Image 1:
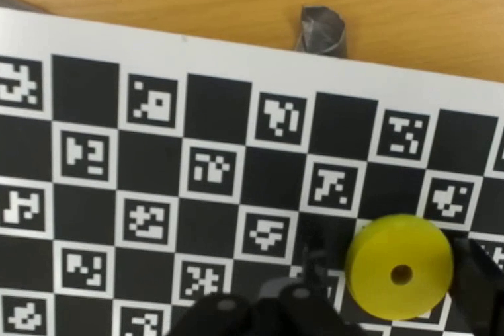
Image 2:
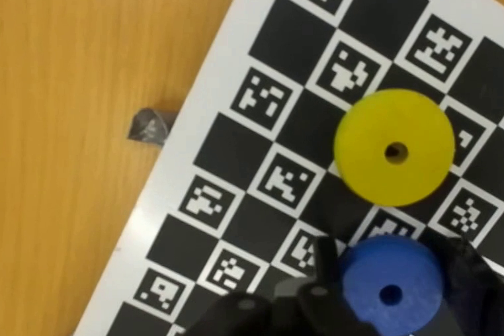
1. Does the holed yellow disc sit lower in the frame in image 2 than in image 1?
no
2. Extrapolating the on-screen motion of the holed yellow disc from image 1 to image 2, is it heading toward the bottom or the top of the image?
the top
